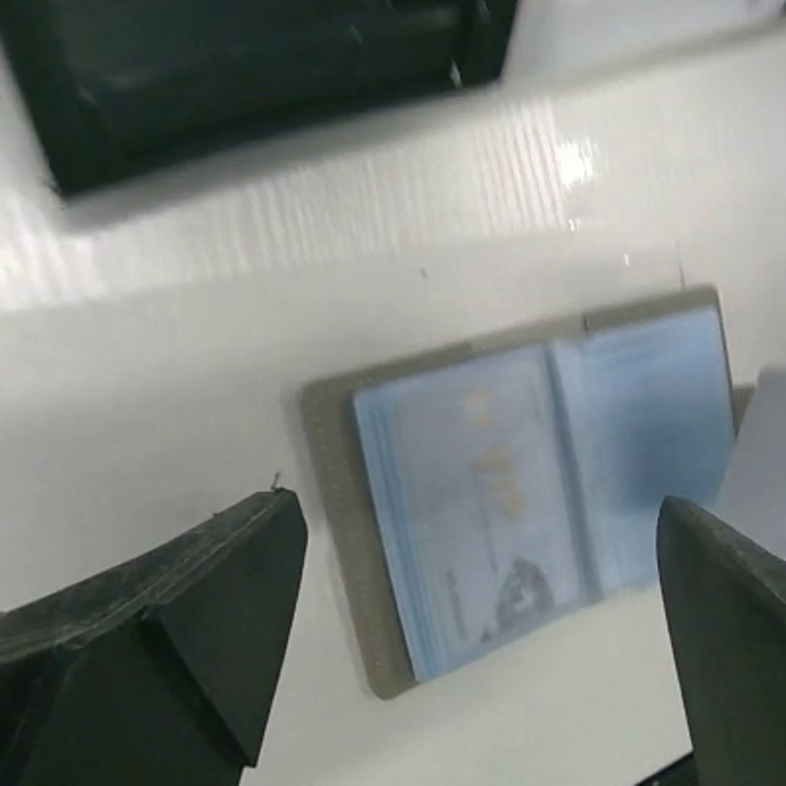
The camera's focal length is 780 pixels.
the card holder near (573, 342) distance (gripper tips): 131 mm.
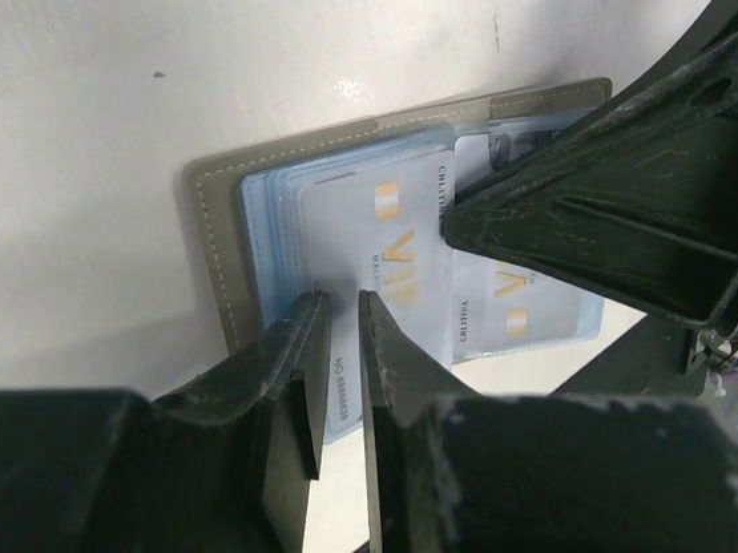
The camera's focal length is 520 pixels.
the pale credit card near (372, 220) distance (gripper tips): 24 mm.
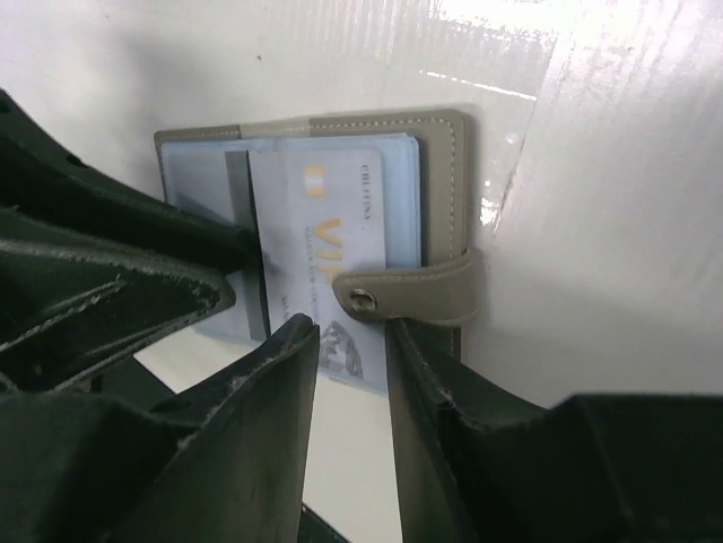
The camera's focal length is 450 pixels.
the card holder near (435, 293) distance (gripper tips): 30 mm.
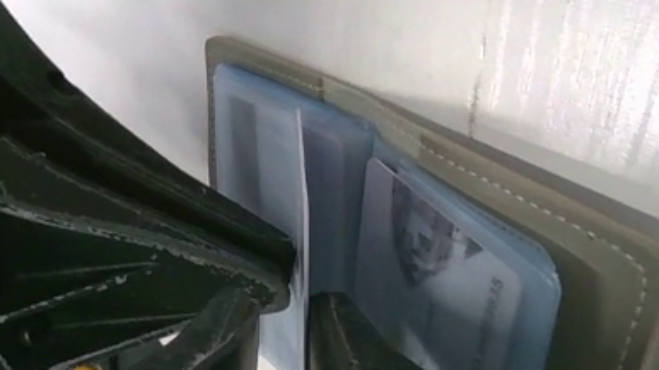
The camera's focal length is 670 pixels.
the card holder near (617, 277) distance (gripper tips): 68 mm.
